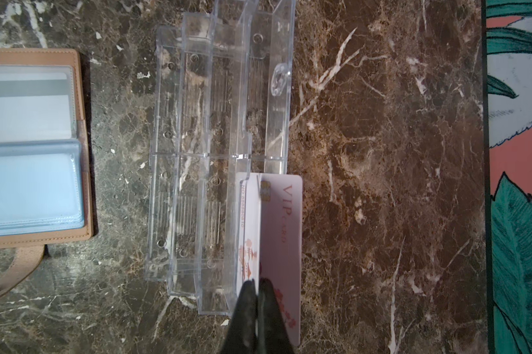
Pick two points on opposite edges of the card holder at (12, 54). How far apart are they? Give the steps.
True size ≈ 18.3 cm
Opposite edges: (6, 49), (26, 276)
Size in pixels = sqrt((26 - 6)^2 + (276 - 49)^2) = 228 px
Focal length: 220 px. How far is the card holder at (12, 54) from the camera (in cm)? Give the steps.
Distance = focal length * true size / size in pixels = 220 * 18.3 / 228 = 17.7 cm
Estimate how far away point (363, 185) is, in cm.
24.4
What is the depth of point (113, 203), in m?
0.206
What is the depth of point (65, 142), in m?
0.190
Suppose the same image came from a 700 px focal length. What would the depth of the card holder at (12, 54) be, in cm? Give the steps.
Distance = focal length * true size / size in pixels = 700 * 18.3 / 228 = 56.2 cm
